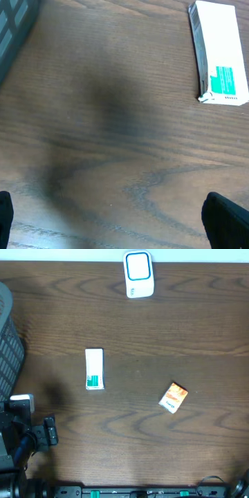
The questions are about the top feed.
Operator: what is distance of the white-and-green box at 221,51 to the camera
Use mm. Just the number.
Robot: 247
Operator: Which way is the white-and-green box at 221,51 from the fingertips, left or right, and how far? Use mm. Just the number. Count right as positive.
Robot: 128
